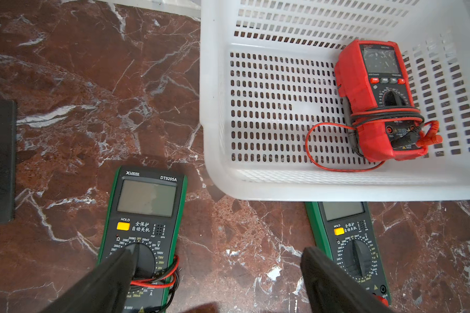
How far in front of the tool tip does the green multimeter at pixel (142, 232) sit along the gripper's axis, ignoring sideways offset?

Approximately 8.1 cm.

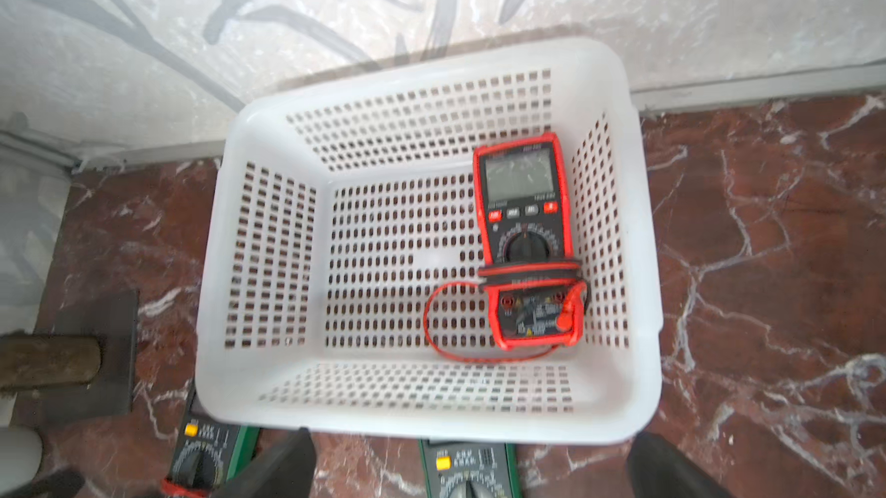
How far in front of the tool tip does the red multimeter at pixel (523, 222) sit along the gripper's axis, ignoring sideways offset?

Approximately 20.2 cm.

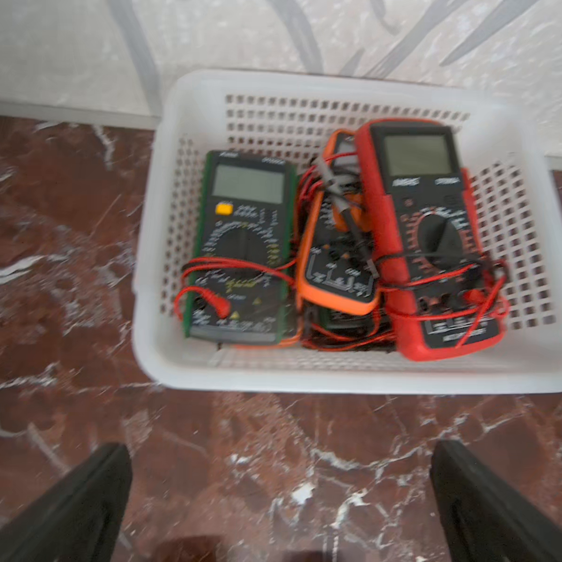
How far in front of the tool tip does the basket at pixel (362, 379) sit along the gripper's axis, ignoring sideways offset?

Approximately 10.8 cm.

